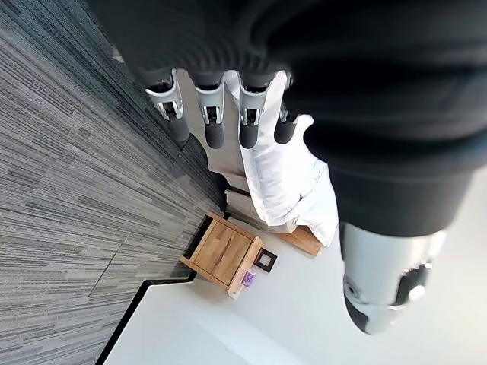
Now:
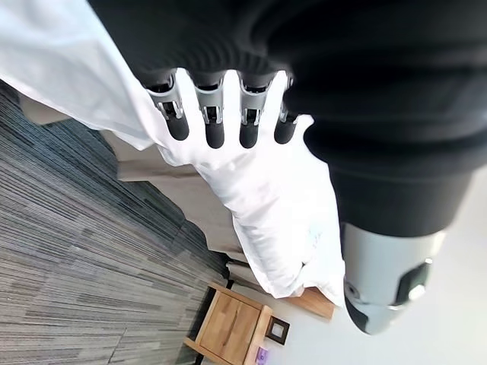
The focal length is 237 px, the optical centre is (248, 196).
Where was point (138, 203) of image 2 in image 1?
[137, 111]
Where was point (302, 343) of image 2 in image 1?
[288, 272]
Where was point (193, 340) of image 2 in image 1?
[188, 258]
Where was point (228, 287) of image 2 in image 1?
[224, 218]
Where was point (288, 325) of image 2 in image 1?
[275, 256]
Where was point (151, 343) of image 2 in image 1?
[149, 254]
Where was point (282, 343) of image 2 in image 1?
[268, 271]
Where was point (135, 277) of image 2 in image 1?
[135, 190]
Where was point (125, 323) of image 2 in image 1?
[124, 232]
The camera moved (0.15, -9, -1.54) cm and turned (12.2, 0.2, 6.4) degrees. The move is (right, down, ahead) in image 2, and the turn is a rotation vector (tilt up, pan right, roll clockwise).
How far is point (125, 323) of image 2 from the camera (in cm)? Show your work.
Match in image 1: (124, 232)
Lens distortion: small
Without the rotation = (124, 232) rotated by (-12.2, -0.2, -6.4) degrees = (123, 301)
Shift in y = 301 − 323 = -22 px
Pixels from centre = 301 − 196 = 105 px
Depth = (focal length × move down − pixels from centre × move ahead) ÷ shift = (237 × (-9) − 105 × (-1.54)) ÷ (-22) = (-2133 − (-161.7)) ÷ (-22) = -1971.3 ÷ (-22) = 89.6 cm
